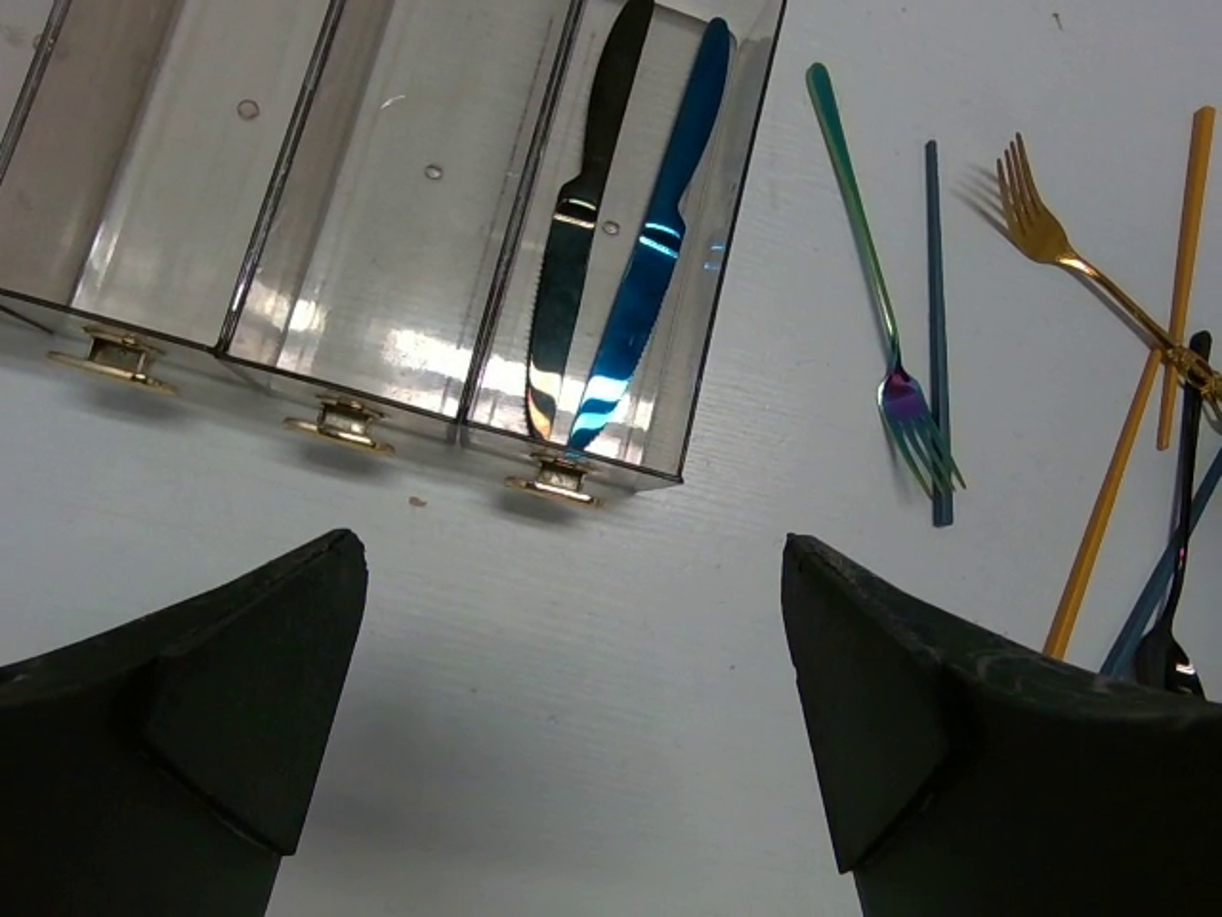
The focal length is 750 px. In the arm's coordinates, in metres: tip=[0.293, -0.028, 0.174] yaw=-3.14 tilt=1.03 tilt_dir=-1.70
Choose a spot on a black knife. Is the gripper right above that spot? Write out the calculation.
Black knife: pixel (596, 172)
Spot straight below the gripper: (497, 558)
Offset right in the picture ≈ 0.038 m
Offset up in the picture ≈ 0.169 m
Picture right, in the arm's axes = (cos(yaw), sin(yaw)) = (cos(-3.14), sin(-3.14)) = (-1.000, -0.002)
Picture up, in the arm's axes = (-sin(yaw), cos(yaw)) = (0.002, -1.000)
Move = offset right * picture right + offset up * picture up = 0.038 * (-1.000, -0.002) + 0.169 * (0.002, -1.000) = (-0.038, -0.169) m
New position = tip + move = (0.293, -0.028) + (-0.038, -0.169) = (0.255, -0.197) m
Distance to move = sqrt((-0.038)^2 + (-0.169)^2) = 0.173 m
Lined up (within 0.02 m)? 0.173 >= 0.02, so no
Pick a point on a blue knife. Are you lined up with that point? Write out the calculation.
Blue knife: pixel (659, 230)
Spot straight below the gripper: (497, 558)
Offset right in the picture ≈ 0.067 m
Offset up in the picture ≈ 0.145 m
Picture right, in the arm's axes = (cos(yaw), sin(yaw)) = (cos(-3.14), sin(-3.14)) = (-1.000, -0.002)
Picture up, in the arm's axes = (-sin(yaw), cos(yaw)) = (0.002, -1.000)
Move = offset right * picture right + offset up * picture up = 0.067 * (-1.000, -0.002) + 0.145 * (0.002, -1.000) = (-0.067, -0.145) m
New position = tip + move = (0.293, -0.028) + (-0.067, -0.145) = (0.226, -0.173) m
Distance to move = sqrt((-0.067)^2 + (-0.145)^2) = 0.160 m
Lined up (within 0.02 m)? 0.160 >= 0.02, so no
